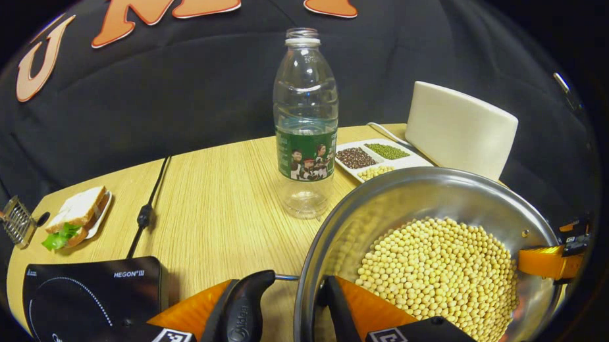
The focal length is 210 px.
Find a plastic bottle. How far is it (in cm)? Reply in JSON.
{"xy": [306, 101], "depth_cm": 16.3}
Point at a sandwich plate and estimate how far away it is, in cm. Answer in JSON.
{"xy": [110, 196], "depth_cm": 29.1}
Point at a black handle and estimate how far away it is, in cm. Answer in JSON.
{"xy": [241, 318], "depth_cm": 8.8}
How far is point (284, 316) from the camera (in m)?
0.15
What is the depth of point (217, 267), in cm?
19.7
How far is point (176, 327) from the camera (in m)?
0.07
